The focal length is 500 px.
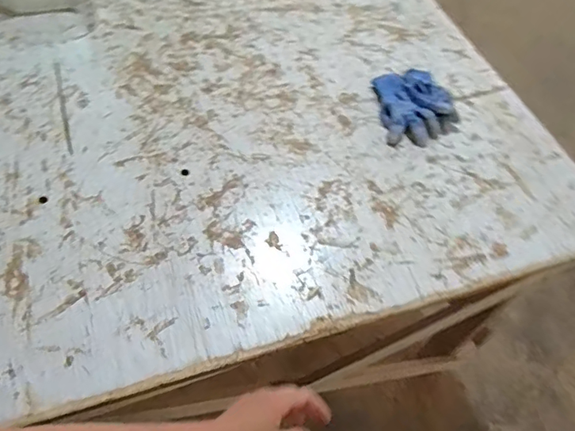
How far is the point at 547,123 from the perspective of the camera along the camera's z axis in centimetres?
227.9

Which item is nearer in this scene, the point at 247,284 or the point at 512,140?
the point at 247,284

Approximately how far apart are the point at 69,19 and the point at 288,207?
2.437ft

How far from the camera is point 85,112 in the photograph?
36.98 inches

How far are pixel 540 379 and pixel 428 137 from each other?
100.6cm

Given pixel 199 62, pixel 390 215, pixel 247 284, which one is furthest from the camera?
pixel 199 62

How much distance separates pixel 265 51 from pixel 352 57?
18.9 cm

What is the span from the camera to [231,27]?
1127mm

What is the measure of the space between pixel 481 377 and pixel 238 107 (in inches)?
43.80

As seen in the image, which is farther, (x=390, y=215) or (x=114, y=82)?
(x=114, y=82)

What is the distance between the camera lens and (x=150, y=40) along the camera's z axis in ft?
3.521

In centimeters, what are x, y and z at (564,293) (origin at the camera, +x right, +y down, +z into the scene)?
(88.0, 24.8, 158.4)

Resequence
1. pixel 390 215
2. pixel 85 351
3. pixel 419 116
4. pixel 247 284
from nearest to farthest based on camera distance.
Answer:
pixel 85 351
pixel 247 284
pixel 390 215
pixel 419 116

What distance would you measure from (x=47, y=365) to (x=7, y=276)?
15.9cm

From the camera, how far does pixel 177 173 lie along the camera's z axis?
848 millimetres

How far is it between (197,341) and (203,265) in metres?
0.119

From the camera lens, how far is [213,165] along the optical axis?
2.807ft

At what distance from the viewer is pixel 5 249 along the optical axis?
0.746 metres

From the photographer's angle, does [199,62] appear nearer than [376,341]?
No

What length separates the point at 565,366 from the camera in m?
1.533

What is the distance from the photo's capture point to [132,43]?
106.8 centimetres

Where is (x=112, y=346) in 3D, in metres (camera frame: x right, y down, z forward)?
(-0.231, 0.174, 0.660)

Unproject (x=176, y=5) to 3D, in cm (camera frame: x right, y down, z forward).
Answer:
(-26.2, -49.5, 117.3)
